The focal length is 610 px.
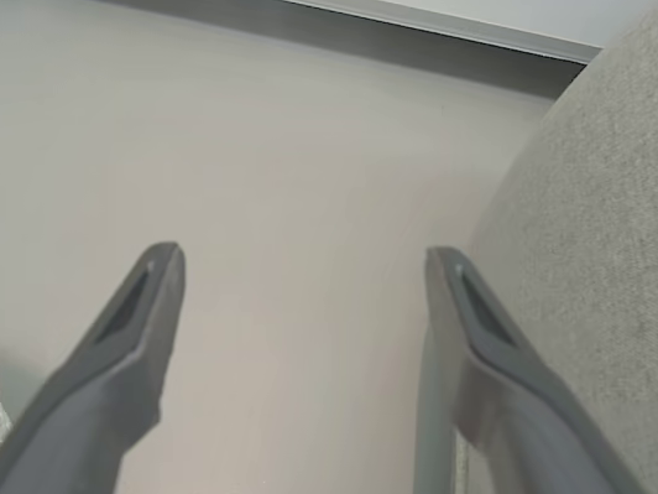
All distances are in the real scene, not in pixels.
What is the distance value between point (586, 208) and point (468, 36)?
37.6 centimetres

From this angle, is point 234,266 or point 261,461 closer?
point 261,461

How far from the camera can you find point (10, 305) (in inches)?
16.30

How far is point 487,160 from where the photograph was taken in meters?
0.552

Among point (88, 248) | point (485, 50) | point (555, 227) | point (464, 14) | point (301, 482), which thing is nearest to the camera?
point (555, 227)

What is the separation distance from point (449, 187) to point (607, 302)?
344 mm

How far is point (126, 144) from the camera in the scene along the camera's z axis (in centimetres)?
50.3

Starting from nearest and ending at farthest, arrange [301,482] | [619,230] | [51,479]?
[51,479] → [619,230] → [301,482]

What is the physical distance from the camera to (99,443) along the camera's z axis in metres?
0.079

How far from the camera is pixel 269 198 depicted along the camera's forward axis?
0.495 m

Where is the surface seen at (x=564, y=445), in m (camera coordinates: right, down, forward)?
(0.027, 0.022, 0.072)

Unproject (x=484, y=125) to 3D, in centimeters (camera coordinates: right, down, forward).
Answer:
(14.5, -11.4, 57.4)

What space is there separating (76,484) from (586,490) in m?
0.058

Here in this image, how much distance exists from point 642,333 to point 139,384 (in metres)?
0.143

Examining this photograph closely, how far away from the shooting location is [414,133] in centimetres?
55.6

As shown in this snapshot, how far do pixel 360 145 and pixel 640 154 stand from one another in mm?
353

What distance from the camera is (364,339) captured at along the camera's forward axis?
44.3cm

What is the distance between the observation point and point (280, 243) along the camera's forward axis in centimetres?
47.5

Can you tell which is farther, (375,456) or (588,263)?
(375,456)

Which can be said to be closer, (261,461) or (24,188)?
(261,461)

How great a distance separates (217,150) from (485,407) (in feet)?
1.501

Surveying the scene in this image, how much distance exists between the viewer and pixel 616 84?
231 mm

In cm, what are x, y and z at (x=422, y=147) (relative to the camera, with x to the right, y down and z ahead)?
(8.4, -8.9, 54.9)
